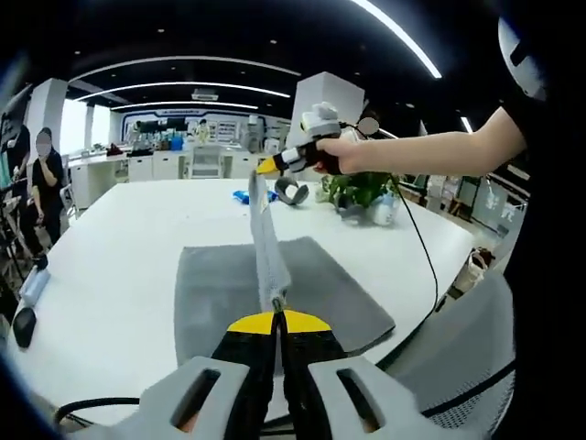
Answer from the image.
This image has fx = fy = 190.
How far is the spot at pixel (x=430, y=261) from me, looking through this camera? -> Roughly 53.3 cm from the viewpoint.
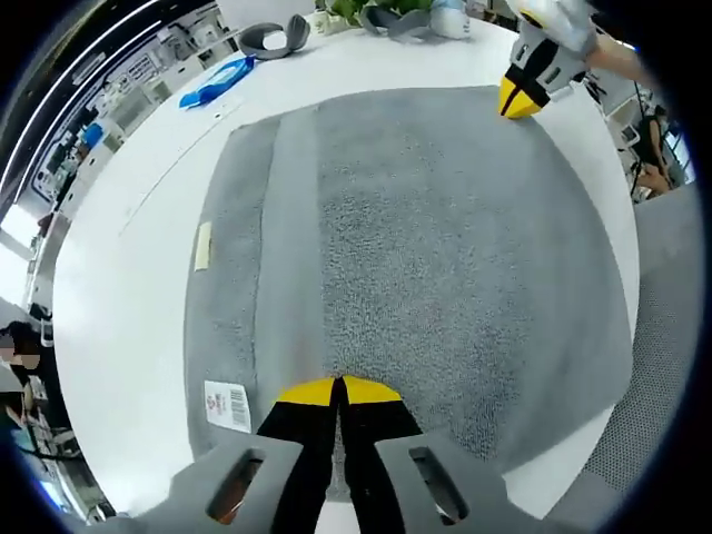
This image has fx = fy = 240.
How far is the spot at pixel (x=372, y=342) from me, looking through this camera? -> Roughly 12.1 cm from the viewpoint.
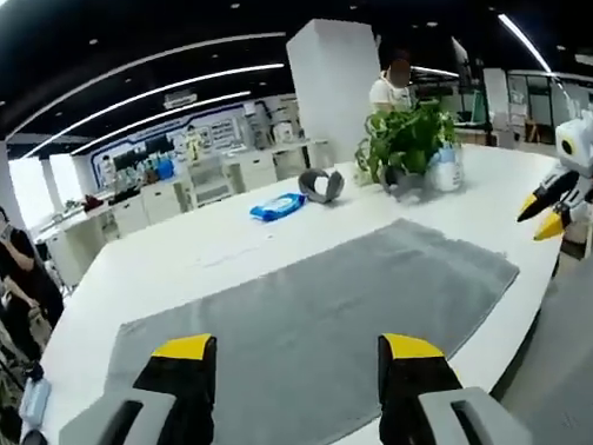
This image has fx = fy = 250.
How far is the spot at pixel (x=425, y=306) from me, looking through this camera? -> Roughly 31.8 cm from the viewpoint.
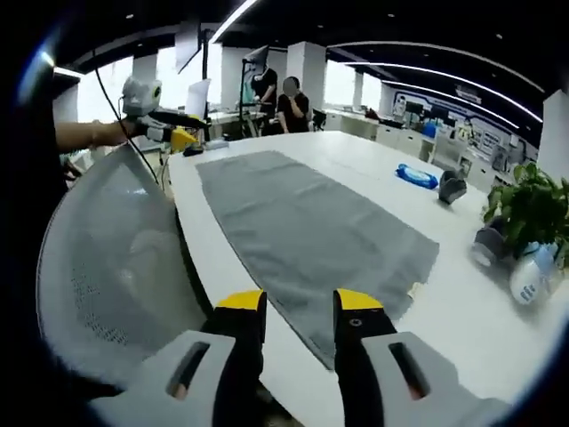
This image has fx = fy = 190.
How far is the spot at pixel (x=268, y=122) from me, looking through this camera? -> Roughly 241.4 cm from the viewpoint.
